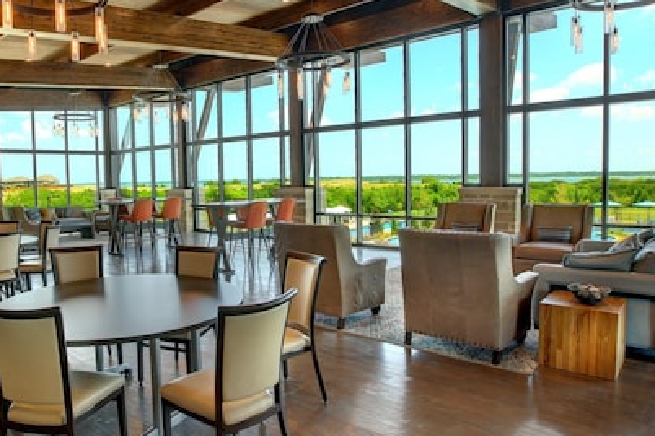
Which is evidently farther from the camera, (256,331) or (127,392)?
(127,392)

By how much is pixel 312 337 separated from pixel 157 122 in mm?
11047

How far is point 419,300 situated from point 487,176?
160 inches

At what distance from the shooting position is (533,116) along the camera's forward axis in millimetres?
7495

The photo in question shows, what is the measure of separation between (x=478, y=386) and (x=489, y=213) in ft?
13.1

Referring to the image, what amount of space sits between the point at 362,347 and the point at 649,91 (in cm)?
516

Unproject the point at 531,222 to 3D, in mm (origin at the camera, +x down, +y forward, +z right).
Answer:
(47, 6923, 2553)

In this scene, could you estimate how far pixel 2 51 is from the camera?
8.70 m

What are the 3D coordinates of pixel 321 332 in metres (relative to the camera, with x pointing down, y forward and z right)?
(0.99, 4.46, -0.07)

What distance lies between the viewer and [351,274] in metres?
4.57

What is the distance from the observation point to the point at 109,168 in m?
14.3

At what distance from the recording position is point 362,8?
8.49m

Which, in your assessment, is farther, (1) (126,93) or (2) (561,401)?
(1) (126,93)

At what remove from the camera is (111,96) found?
13549 millimetres

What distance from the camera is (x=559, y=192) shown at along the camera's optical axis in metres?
7.54

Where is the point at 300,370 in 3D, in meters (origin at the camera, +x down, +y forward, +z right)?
(1.08, 3.65, -0.20)

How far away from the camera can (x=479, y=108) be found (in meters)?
7.66

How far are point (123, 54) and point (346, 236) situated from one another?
7959mm

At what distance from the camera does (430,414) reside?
3047mm

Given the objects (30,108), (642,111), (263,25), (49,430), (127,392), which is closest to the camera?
(49,430)

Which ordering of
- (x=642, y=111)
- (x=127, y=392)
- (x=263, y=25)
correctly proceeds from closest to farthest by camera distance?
(x=127, y=392)
(x=642, y=111)
(x=263, y=25)

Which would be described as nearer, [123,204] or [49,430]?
[49,430]

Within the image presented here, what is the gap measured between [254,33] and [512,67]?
12.9ft
